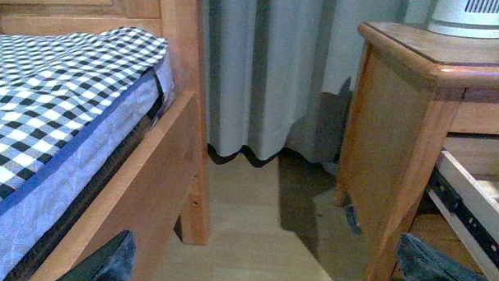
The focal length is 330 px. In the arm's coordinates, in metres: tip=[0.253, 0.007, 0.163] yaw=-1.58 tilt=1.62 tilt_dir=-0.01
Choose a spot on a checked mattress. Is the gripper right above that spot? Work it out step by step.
Checked mattress: pixel (47, 121)
Where the gripper would land: below the image
Offset right in the image ≈ -0.159 m
Offset up in the image ≈ 0.173 m
Image right, in the arm's axes = (cos(yaw), sin(yaw)) = (cos(-1.58), sin(-1.58)) = (-0.009, -1.000)
Image up, in the arm's axes = (-sin(yaw), cos(yaw)) = (1.000, -0.009)
Move = offset right · image right + offset up · image up = -0.159 · (-0.009, -1.000) + 0.173 · (1.000, -0.009) = (0.174, 0.157) m
Goal = tip + move = (0.253, 0.007) + (0.174, 0.157) = (0.427, 0.164) m
Distance to move = √(0.174² + 0.157²) = 0.234 m
Lined up (within 0.02 m)? 0.234 ≥ 0.02, so no
